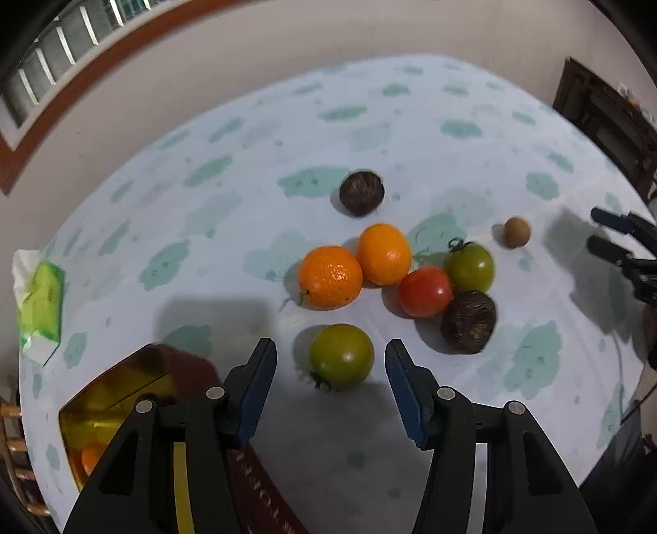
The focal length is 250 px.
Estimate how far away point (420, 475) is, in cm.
11.0
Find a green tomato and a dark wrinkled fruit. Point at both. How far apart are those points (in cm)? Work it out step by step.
Green tomato: pixel (341, 349), depth ≈ 12.3 cm
Dark wrinkled fruit: pixel (471, 316), depth ≈ 12.3 cm
Difference in the image plane ≈ 7.4 cm
Depth difference = 12.3 - 12.3 = 0.0 cm
Total distance = sqrt(difference in the image plane^2 + depth difference^2) = sqrt(7.4^2 + 0.0^2) = 7.4 cm
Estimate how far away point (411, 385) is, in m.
0.078
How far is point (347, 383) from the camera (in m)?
0.123
